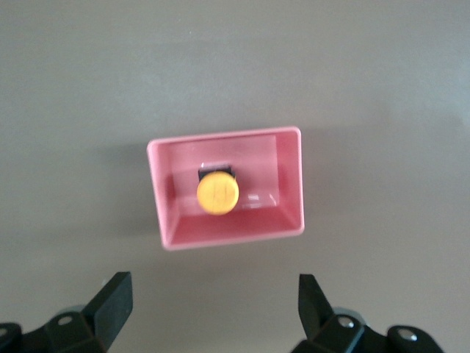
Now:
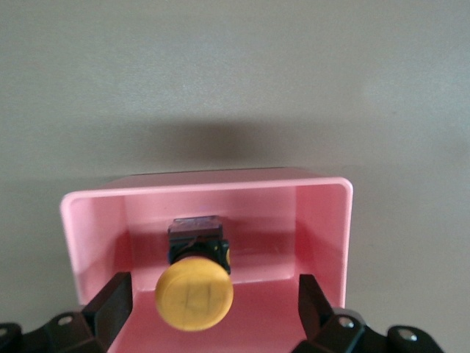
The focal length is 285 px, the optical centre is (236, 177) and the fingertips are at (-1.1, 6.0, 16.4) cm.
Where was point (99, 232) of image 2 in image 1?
[161, 168]
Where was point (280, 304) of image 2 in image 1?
[269, 215]
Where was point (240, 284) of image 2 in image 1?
[244, 209]
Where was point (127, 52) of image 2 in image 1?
[168, 65]
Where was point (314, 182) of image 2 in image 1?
[279, 130]
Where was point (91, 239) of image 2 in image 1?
[159, 169]
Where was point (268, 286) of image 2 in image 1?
[262, 209]
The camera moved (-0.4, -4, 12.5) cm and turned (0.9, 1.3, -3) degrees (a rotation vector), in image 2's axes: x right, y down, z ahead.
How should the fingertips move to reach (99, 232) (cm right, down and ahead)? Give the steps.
Same point in image 1: (161, 168)
Lens distortion: small
Corrected for the turn = (161, 168) rotated by (-0.9, -1.3, 3) degrees = (155, 168)
Shift in y = 168 - 232 = -64 px
Pixels from centre = 168 - 177 = -9 px
Depth = (focal length * move down - pixels from centre * move ahead) / shift = (285 * (-4) - (-9) * 12.5) / (-64) = (-1140 - (-112.5)) / (-64) = -1027.5 / (-64) = 16.1 cm
Right of the camera = (x - centre x) * depth / focal length = (99 - 236) * 16.1 / 285 = -7.7 cm
Down from the camera = (y - centre y) * depth / focal length = (232 - 177) * 16.1 / 285 = 3.1 cm
Offset = (right, down, depth) - fingertips = (-7.7, 3.1, 16.1) - (-1.1, 6.0, 16.4) = (-6.6, -2.9, -0.3) cm
Between the fingers? no
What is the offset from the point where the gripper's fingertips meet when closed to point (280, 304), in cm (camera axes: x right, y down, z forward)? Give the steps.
Same point in image 1: (269, 215)
Lens distortion: small
Corrected for the turn = (269, 215) rotated by (-0.9, -1.3, 3) degrees = (260, 221)
Shift in y = 221 - 304 = -83 px
Pixels from centre = 221 - 177 = 44 px
Depth = (focal length * move down - pixels from centre * move ahead) / shift = (285 * (-4) - 44 * 12.5) / (-83) = (-1140 - 550) / (-83) = -1690 / (-83) = 20.4 cm
Right of the camera = (x - centre x) * depth / focal length = (280 - 236) * 20.4 / 285 = 3.1 cm
Down from the camera = (y - centre y) * depth / focal length = (304 - 177) * 20.4 / 285 = 9.1 cm
Offset = (right, down, depth) - fingertips = (3.1, 9.1, 20.4) - (-1.1, 6.0, 16.4) = (4.2, 3.1, 4.0) cm
Between the fingers? no
